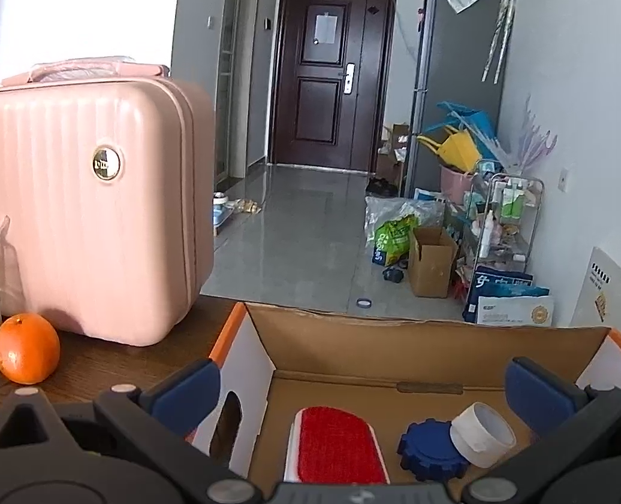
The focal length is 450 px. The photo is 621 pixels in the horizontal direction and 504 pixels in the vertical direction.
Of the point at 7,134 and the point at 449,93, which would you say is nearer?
the point at 7,134

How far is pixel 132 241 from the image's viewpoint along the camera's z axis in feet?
1.112

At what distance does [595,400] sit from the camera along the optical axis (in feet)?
0.262

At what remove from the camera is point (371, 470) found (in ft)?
0.725

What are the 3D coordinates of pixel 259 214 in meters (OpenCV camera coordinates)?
(-0.366, -0.268, 3.214)

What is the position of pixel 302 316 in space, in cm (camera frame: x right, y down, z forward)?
(-0.7, 5.1, 35.3)

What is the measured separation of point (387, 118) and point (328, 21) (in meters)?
1.182

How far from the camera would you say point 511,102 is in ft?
7.643

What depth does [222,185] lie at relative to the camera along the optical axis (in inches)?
144.99

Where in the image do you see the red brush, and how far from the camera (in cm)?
(340, 445), 24.4 cm

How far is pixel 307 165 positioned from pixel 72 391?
4481mm

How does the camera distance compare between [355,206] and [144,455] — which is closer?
[144,455]

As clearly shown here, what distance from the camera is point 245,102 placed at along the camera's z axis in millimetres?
3730

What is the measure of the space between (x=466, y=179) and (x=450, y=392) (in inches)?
81.48

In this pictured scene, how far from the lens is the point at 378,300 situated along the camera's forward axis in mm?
2158

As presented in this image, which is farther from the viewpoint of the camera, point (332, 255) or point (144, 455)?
point (332, 255)

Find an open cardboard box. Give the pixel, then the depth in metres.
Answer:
(427, 337), 0.350 metres

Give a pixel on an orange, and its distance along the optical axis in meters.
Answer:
(26, 349), 0.312 meters

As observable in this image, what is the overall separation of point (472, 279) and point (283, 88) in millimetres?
3285

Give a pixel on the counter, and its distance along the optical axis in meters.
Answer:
(115, 367), 0.366 meters

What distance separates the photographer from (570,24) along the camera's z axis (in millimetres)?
1479

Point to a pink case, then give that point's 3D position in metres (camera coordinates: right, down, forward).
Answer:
[73, 212], at (-0.197, -0.032, 0.334)
